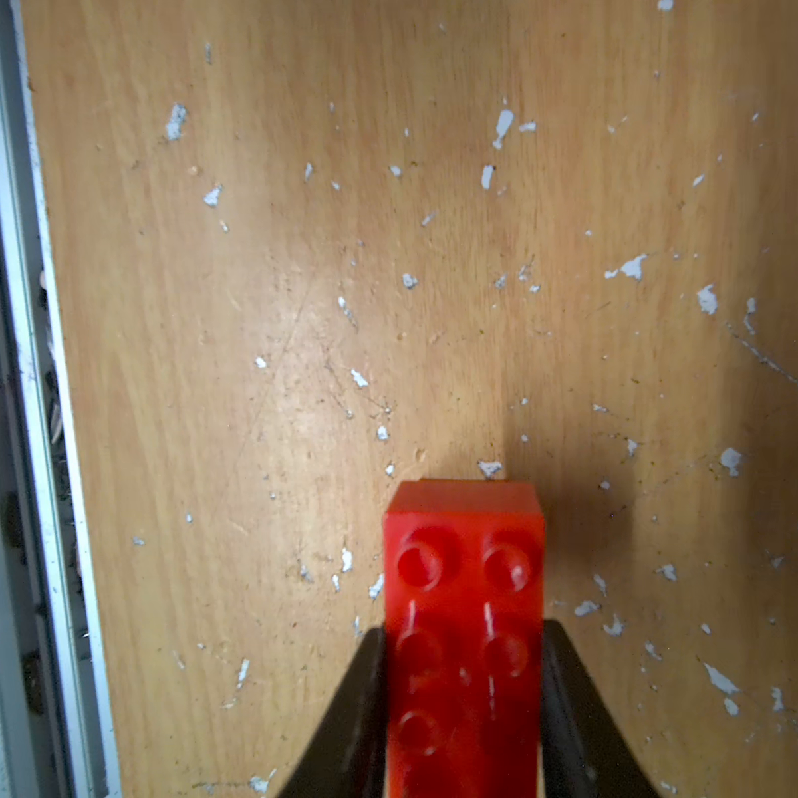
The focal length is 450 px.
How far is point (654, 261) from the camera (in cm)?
14.2
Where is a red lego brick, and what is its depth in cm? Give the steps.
Location: (464, 533)
Endpoints: (388, 639), (540, 639)
Size in pixels = 540 - 388 = 152 px
Real size ~ 2.7 cm
Depth = focal length * real size / size in pixels = 450 * 2.7 / 152 = 8.0 cm
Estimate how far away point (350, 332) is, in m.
0.152
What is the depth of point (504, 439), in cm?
15.2
